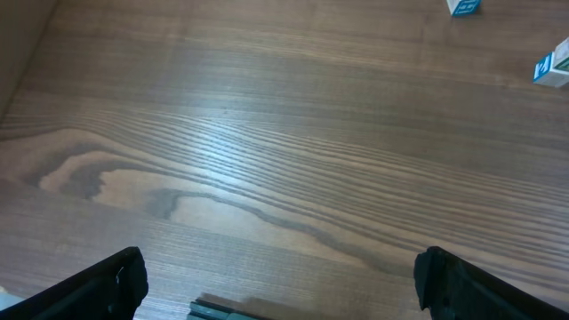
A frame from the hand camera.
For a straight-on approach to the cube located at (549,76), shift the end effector 33 centimetres right and 1 centimetre up.
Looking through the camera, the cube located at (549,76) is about 36 centimetres away.
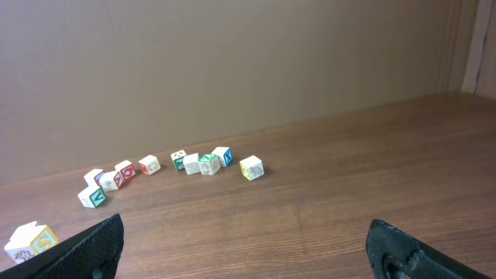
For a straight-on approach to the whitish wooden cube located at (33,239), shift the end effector 24 centimetres left and 15 centimetres down.
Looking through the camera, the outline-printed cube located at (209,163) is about 49 centimetres away.
